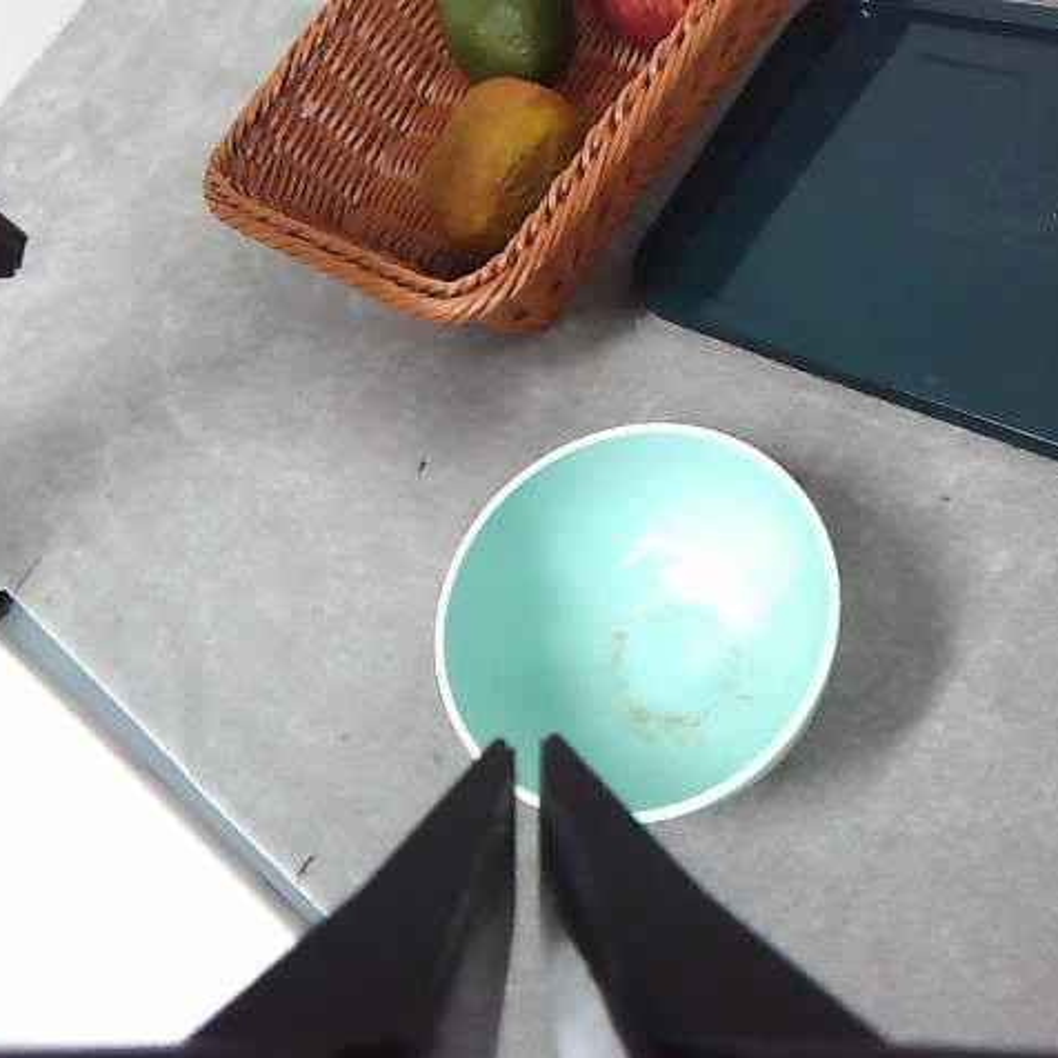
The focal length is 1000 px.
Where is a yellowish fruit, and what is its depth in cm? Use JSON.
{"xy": [498, 158], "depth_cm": 38.5}
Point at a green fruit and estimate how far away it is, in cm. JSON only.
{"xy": [505, 34], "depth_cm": 42.1}
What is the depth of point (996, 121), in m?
0.36
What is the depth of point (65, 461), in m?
0.50
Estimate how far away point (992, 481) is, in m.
0.31
